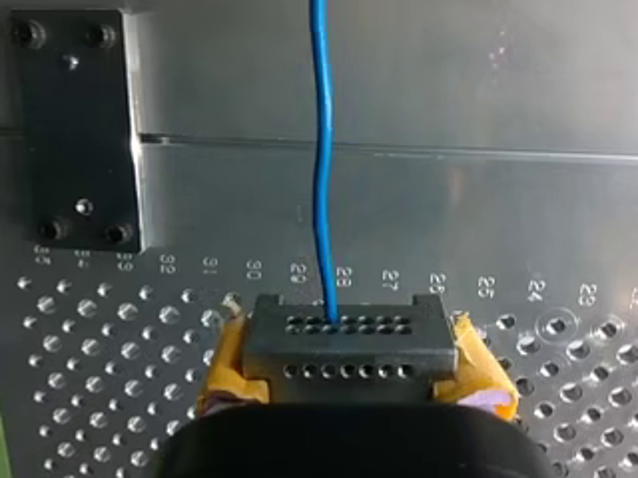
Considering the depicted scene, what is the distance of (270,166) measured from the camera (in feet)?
0.819

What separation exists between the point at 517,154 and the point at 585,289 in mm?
63

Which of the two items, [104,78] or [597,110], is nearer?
[597,110]

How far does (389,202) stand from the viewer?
0.245m

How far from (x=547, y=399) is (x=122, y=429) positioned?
203 mm

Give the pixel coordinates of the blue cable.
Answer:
(319, 150)

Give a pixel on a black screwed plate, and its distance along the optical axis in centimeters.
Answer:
(78, 130), 25.6 centimeters

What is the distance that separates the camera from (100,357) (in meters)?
0.291

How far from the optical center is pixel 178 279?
272 millimetres

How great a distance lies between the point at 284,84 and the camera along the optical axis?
0.785 ft

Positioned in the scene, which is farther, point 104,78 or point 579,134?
point 104,78

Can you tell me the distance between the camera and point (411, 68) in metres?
0.229

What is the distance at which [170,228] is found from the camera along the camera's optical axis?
26.6 cm

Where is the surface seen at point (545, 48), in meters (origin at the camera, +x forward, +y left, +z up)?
(0.219, -0.082, 0.069)

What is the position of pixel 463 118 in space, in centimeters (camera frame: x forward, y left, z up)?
(23.1, -5.6, 4.6)

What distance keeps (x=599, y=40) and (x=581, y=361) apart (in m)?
0.128

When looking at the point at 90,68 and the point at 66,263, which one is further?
the point at 66,263

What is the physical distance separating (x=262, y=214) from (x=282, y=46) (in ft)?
0.222

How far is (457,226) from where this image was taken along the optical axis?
0.243 metres
